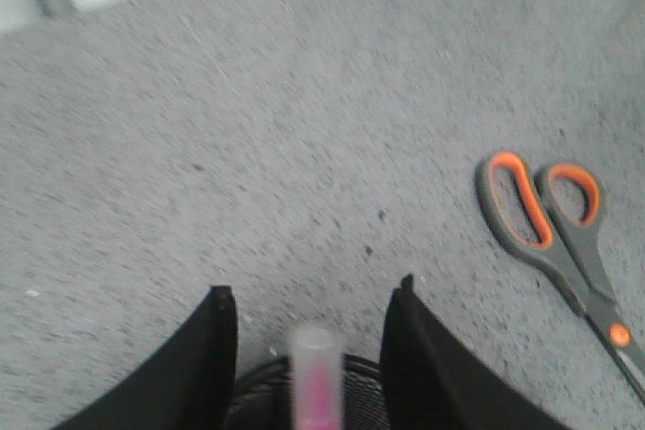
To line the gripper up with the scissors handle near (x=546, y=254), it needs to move 13.3 centimeters to the right.
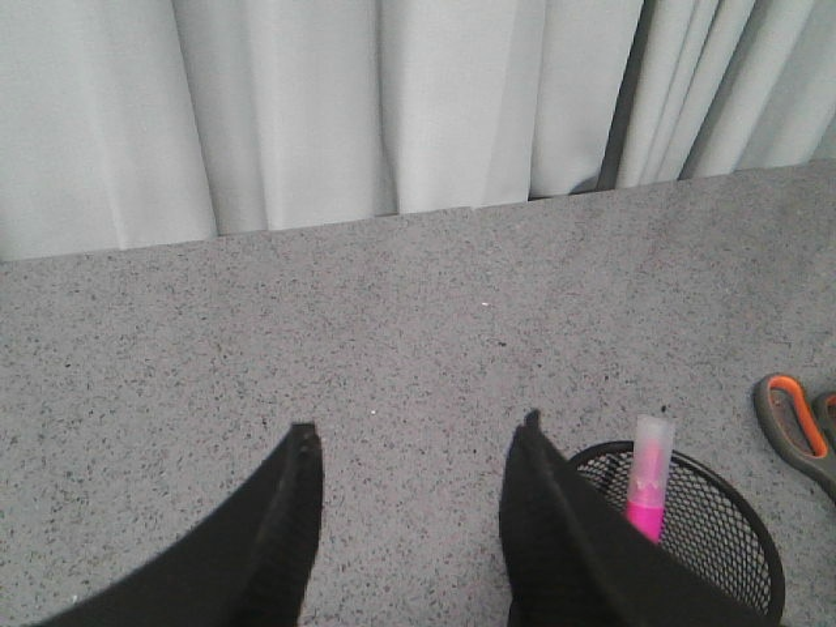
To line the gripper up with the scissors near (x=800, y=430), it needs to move 25.1 centimeters to the right.
